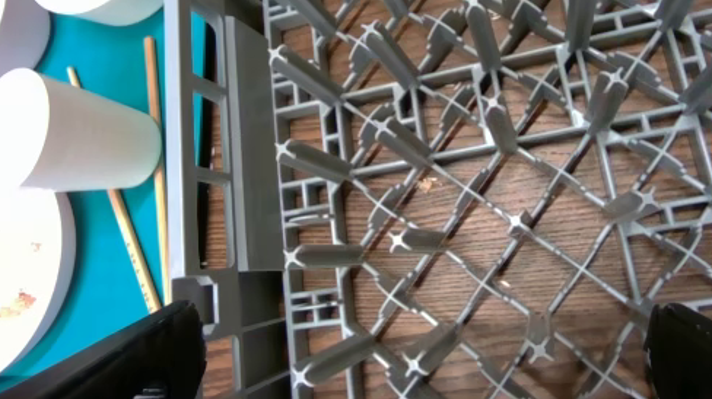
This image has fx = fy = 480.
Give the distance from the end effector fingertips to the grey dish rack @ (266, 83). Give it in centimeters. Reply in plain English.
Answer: The gap from the gripper tips to the grey dish rack @ (266, 83) is around 26.6 centimetres.
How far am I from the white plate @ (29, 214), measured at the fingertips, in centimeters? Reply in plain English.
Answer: Measured from the fingertips, the white plate @ (29, 214) is 41.0 centimetres away.
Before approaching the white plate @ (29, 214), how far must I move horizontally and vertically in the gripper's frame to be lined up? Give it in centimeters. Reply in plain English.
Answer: To line the gripper up with the white plate @ (29, 214) in its own frame, it should move 31.0 centimetres to the left and 12.3 centimetres down.
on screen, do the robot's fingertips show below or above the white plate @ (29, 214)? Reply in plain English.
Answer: The robot's fingertips appear below the white plate @ (29, 214) in the image.
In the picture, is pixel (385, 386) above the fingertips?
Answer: No.
